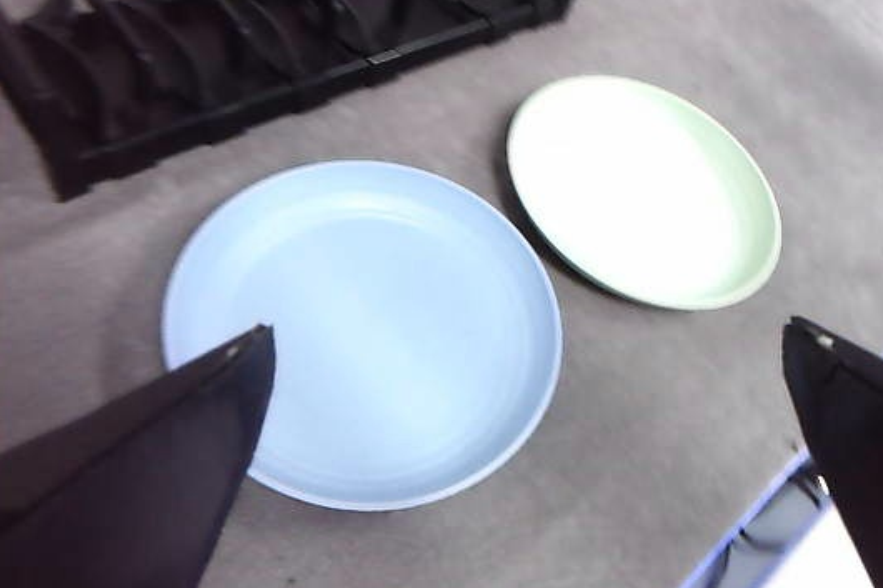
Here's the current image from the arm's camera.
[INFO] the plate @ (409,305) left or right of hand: left
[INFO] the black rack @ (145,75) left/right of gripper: left
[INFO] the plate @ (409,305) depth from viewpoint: 16.6 in
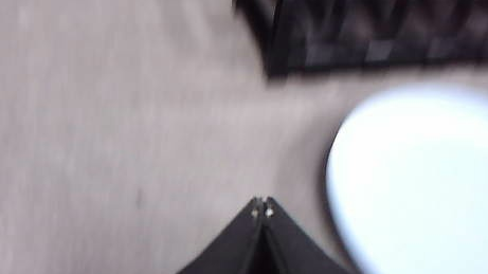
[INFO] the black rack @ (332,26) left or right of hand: right
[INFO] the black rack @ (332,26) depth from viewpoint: 14.6 in
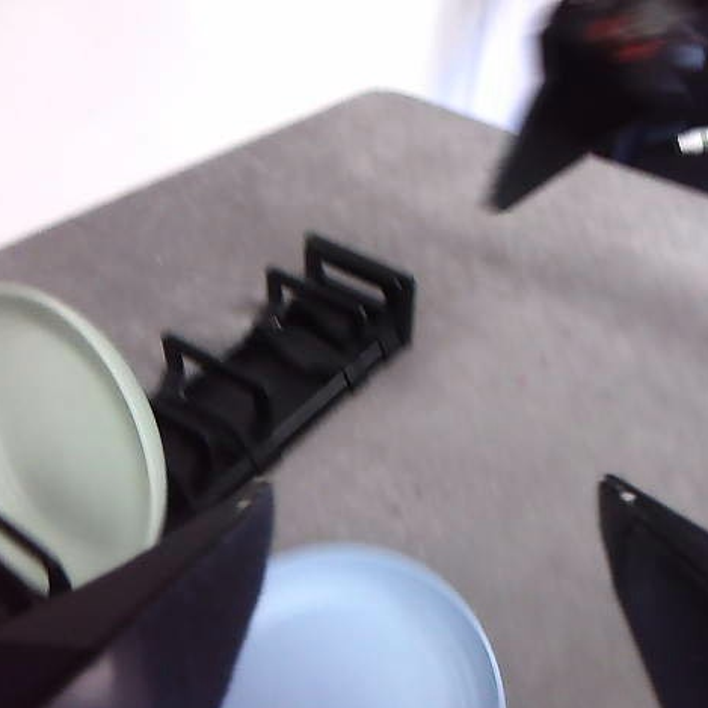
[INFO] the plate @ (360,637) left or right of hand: left
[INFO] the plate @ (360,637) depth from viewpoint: 17.0 in
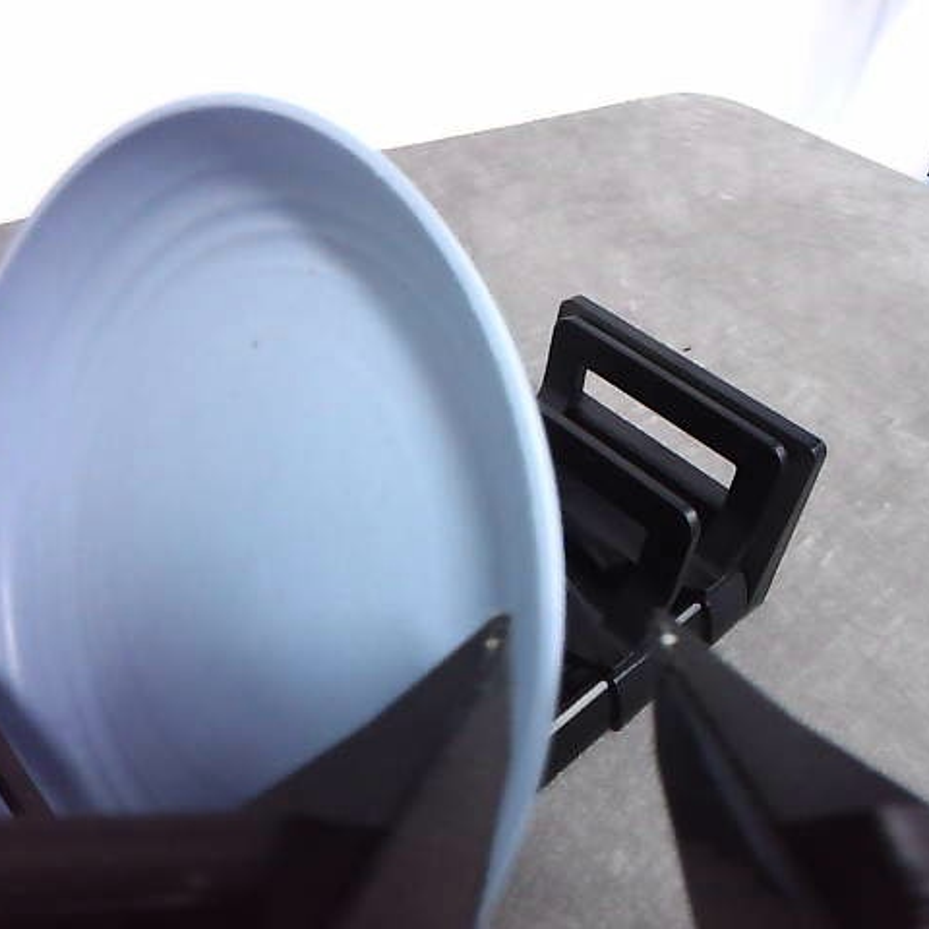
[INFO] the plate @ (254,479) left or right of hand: left
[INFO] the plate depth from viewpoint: 8.1 in
